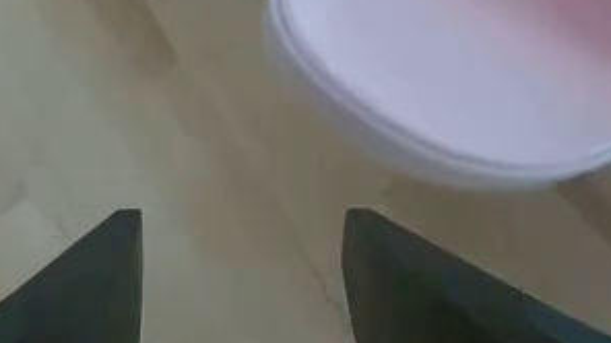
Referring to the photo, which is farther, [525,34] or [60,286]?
[525,34]

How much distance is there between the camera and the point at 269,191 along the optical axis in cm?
31.3

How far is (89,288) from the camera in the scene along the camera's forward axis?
0.243 ft

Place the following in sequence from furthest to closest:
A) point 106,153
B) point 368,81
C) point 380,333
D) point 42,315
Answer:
point 106,153 > point 368,81 > point 380,333 > point 42,315

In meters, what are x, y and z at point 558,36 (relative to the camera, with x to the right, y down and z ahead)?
(0.056, -0.031, 0.160)

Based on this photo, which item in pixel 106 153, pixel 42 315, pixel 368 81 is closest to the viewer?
pixel 42 315

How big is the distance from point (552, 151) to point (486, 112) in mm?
16

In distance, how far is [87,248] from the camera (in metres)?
0.09

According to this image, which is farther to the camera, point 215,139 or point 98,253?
point 215,139

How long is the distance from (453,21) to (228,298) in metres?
0.18

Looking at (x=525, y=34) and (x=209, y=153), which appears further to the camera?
(x=209, y=153)

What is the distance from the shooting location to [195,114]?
31.2 centimetres

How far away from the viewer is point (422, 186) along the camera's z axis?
332 millimetres

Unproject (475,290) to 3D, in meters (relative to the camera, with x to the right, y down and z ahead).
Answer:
(0.019, 0.013, 0.081)

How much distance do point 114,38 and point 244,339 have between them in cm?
15.2

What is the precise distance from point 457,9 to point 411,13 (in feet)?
0.04

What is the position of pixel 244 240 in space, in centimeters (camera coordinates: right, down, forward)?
(-2.8, 3.1, 30.6)

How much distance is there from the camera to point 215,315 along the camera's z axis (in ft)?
0.97

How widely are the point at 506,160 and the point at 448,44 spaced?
0.092ft

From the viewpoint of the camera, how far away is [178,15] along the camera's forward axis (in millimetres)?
320

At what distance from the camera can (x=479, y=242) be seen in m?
0.33

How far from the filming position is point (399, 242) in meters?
0.10

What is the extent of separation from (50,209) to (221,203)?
7.7cm
